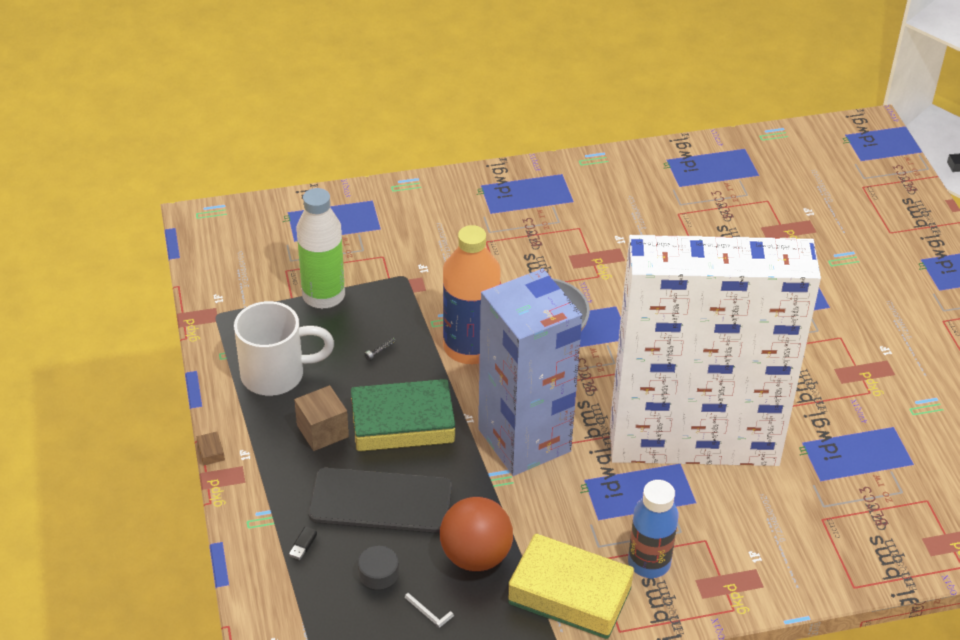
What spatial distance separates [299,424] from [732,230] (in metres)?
0.610

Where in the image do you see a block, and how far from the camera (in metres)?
(210,448), 1.785 metres

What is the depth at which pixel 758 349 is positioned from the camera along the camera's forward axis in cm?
166.9

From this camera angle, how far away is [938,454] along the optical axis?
71.34 inches

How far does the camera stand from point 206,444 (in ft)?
5.869

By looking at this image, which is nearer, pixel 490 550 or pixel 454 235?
pixel 490 550

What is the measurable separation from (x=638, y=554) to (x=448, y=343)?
1.182 ft

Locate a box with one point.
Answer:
[710,348]

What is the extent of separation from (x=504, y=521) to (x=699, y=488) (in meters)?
0.239

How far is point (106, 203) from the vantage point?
10.399 feet

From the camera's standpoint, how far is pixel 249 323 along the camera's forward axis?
1861 millimetres

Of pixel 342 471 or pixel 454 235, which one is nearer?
pixel 342 471

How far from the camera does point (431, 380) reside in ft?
6.033

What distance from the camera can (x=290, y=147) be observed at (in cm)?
329.5

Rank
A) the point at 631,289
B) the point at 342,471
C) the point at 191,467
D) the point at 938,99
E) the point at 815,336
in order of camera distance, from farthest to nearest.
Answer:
the point at 938,99, the point at 191,467, the point at 815,336, the point at 342,471, the point at 631,289

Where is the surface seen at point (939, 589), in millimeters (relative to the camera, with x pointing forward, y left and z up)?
(1685, -465, -273)

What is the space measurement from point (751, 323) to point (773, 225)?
0.456m

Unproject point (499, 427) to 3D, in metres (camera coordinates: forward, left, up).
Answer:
(1.767, -0.021, -0.114)

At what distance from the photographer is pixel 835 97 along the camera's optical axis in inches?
135.20
